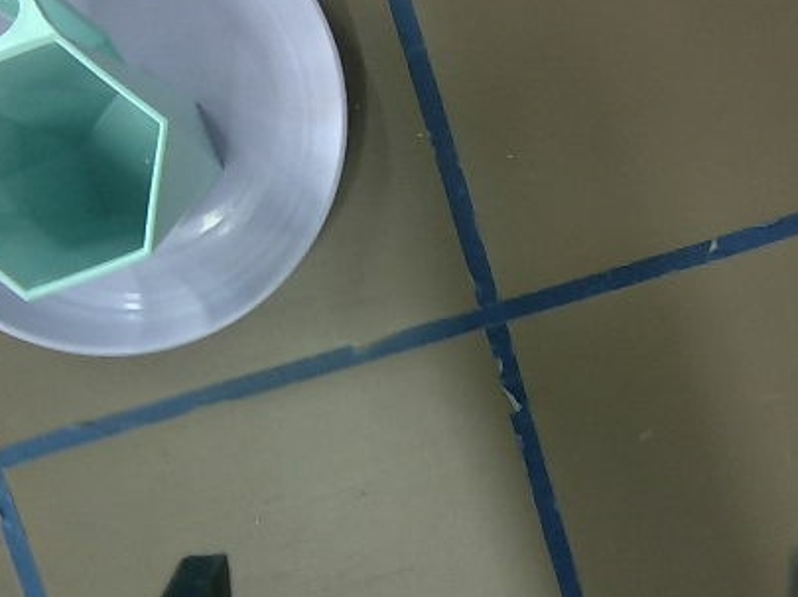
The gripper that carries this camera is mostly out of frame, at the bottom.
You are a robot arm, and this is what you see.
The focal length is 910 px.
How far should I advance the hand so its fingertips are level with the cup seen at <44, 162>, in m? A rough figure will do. About 0.22 m along the axis.
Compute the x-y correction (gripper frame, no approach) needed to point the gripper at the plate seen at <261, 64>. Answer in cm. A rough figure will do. It's 9 cm to the left and 11 cm up in the gripper's frame.
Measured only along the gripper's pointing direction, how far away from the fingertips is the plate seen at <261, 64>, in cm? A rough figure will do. 25 cm or so.
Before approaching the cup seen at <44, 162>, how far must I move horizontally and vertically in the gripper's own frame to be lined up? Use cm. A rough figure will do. Aligning the claw with the cup seen at <44, 162> in the end effector's frame takes 17 cm to the left and 7 cm up.
